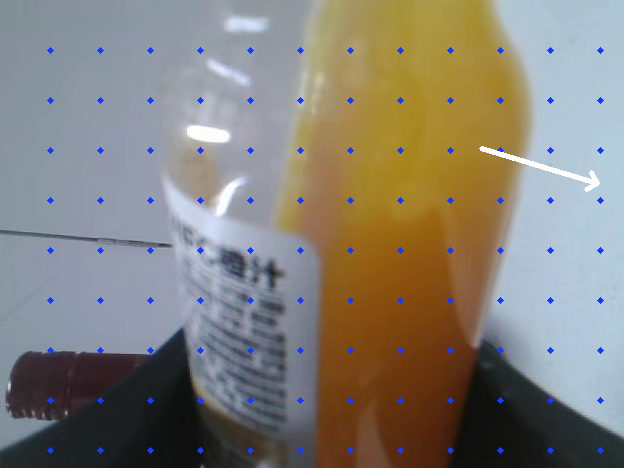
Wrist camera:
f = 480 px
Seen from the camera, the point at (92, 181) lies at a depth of 0.385 m.
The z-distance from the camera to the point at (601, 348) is 0.181 m.
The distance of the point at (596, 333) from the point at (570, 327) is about 0.013 m.
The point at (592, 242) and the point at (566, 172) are 0.036 m apart.
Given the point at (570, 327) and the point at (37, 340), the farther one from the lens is the point at (37, 340).
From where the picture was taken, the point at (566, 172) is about 0.212 m away.
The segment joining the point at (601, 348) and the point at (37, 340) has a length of 0.382 m.
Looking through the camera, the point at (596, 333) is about 0.184 m away.
